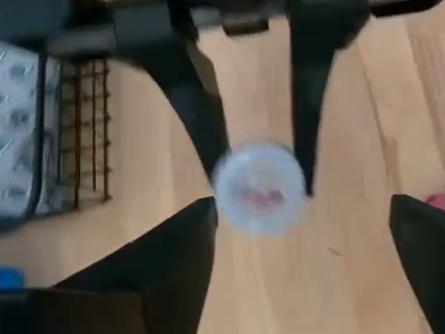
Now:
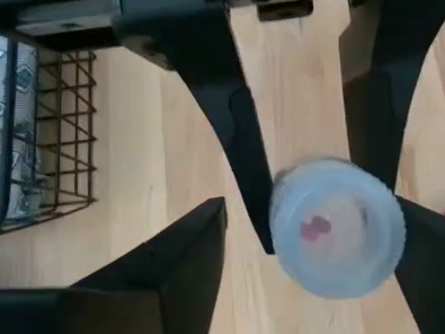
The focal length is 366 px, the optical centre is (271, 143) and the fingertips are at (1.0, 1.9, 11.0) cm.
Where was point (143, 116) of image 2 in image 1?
[152, 122]
